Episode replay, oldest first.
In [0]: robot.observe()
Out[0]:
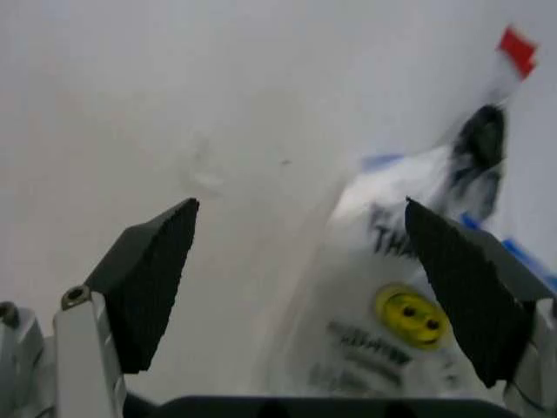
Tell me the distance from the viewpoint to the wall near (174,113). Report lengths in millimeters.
391 mm
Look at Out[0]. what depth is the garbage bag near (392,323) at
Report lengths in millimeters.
445 mm
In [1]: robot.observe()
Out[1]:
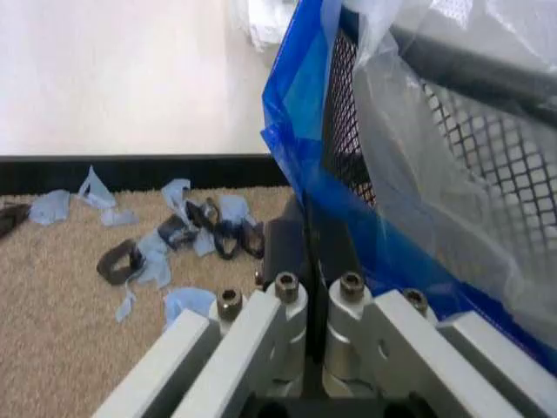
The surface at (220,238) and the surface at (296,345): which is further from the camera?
the surface at (220,238)
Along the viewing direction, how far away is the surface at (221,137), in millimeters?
479 mm
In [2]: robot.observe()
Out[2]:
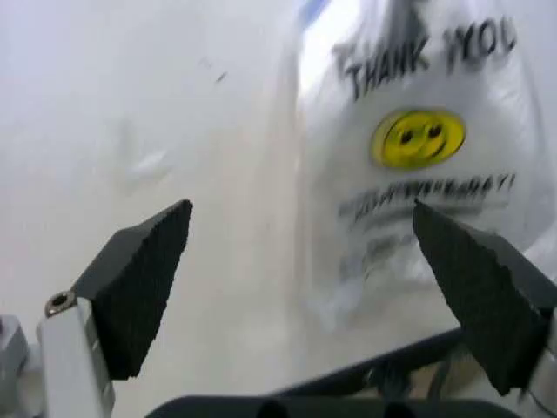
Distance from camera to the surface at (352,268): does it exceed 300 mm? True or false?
true
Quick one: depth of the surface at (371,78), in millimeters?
344 mm
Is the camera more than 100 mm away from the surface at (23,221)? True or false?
true
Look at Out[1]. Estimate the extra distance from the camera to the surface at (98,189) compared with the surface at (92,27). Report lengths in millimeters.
85 mm
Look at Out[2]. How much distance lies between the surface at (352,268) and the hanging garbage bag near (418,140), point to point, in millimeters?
163 mm
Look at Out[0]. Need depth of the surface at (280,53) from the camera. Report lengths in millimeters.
378 mm
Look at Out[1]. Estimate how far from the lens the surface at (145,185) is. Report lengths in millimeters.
477 mm
